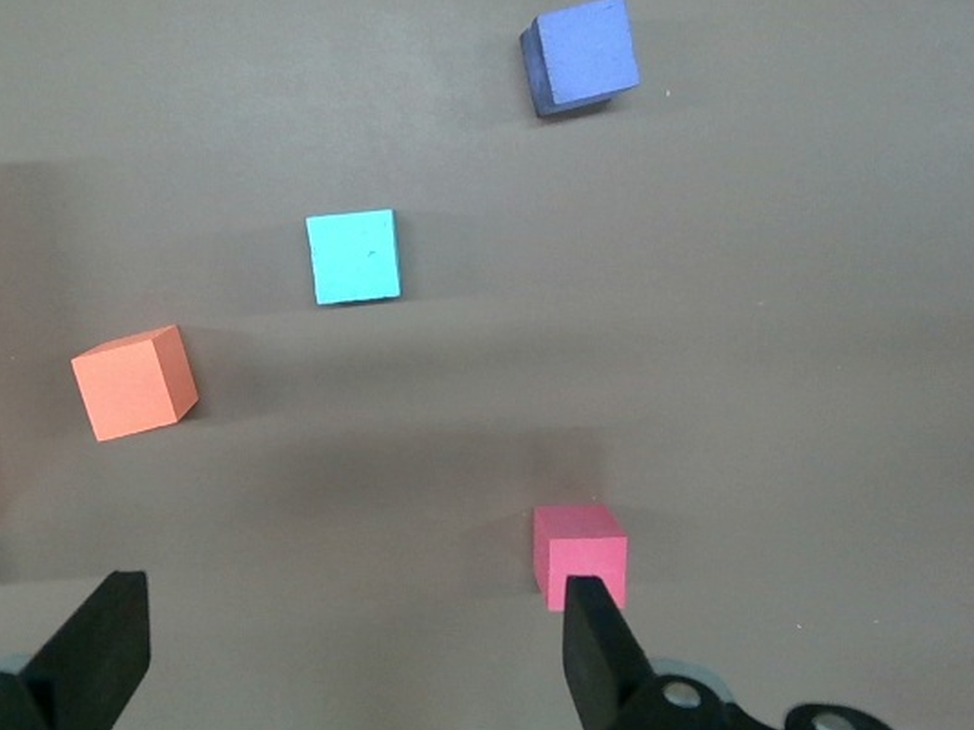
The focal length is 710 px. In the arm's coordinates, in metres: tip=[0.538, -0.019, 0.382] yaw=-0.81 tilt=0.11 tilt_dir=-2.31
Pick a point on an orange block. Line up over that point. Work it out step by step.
Orange block: at (137, 385)
Where the gripper would land: (386, 307)
Offset right in the picture ~ -0.173 m
Offset up in the picture ~ -0.040 m
Picture right, in the arm's axes = (cos(yaw), sin(yaw)) = (cos(-0.81), sin(-0.81)) = (0.689, -0.724)
Picture up, in the arm's axes = (-sin(yaw), cos(yaw)) = (0.724, 0.689)
Move = offset right * picture right + offset up * picture up = -0.173 * (0.689, -0.724) + (-0.040) * (0.724, 0.689) = (-0.148, 0.098) m
Target = tip + move = (0.538, -0.019) + (-0.148, 0.098) = (0.390, 0.079) m
Length of the move = sqrt((-0.148)**2 + 0.098**2) = 0.178 m
Lined up before moving (within 0.02 m)? 0.178 >= 0.02, so no
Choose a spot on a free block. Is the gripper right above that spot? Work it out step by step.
Free block: at (578, 48)
Where the gripper would land: (386, 307)
Offset right in the picture ~ 0.130 m
Offset up in the picture ~ 0.179 m
Picture right, in the arm's axes = (cos(yaw), sin(yaw)) = (cos(-0.81), sin(-0.81)) = (0.689, -0.724)
Picture up, in the arm's axes = (-sin(yaw), cos(yaw)) = (0.724, 0.689)
Move = offset right * picture right + offset up * picture up = 0.130 * (0.689, -0.724) + 0.179 * (0.724, 0.689) = (0.219, 0.029) m
Target = tip + move = (0.538, -0.019) + (0.219, 0.029) = (0.757, 0.010) m
Length of the move = sqrt(0.219**2 + 0.029**2) = 0.221 m
Lined up (within 0.02 m)? 0.221 >= 0.02, so no
